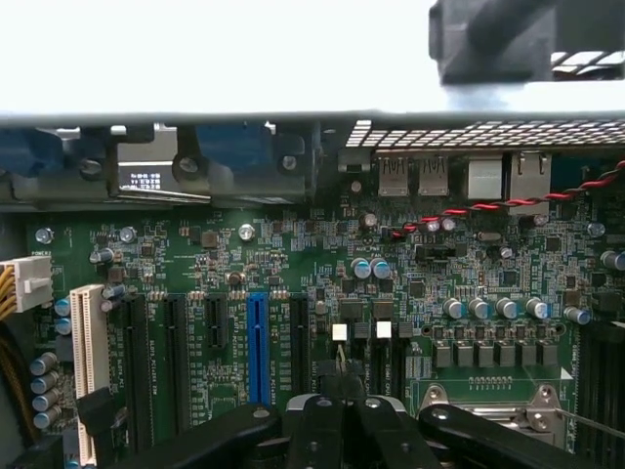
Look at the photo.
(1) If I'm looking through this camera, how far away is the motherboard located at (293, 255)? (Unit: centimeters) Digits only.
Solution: 19.0
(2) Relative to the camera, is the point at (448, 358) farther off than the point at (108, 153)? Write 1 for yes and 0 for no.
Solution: 1
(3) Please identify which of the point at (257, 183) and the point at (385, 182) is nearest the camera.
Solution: point at (257, 183)
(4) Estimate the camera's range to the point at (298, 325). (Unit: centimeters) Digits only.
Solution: 18.3
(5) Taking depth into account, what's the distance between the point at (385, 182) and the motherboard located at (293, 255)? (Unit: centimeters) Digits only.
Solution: 5.7
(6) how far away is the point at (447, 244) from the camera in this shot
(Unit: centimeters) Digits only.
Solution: 18.7
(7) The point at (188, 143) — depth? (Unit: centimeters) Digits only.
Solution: 7.6
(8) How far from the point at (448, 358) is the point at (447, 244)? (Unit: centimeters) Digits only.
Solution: 5.5
